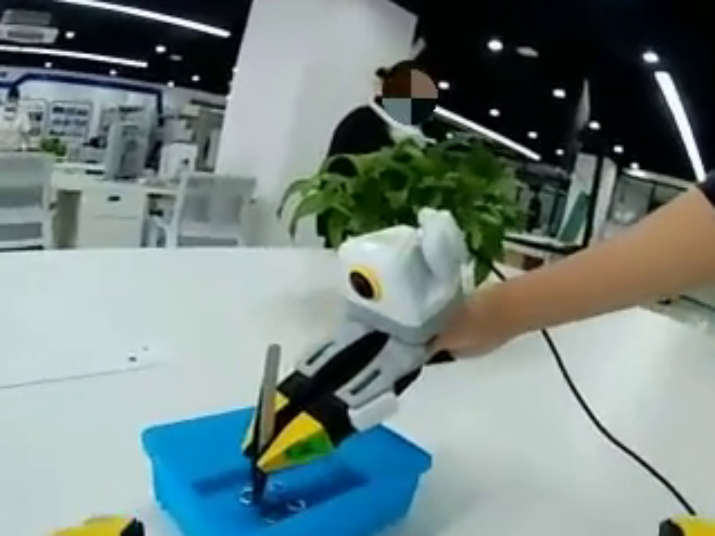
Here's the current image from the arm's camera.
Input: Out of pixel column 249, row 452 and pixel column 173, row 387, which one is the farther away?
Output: pixel column 173, row 387
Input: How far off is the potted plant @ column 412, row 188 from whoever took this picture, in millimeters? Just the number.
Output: 698
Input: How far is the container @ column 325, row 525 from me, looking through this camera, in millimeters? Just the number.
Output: 243
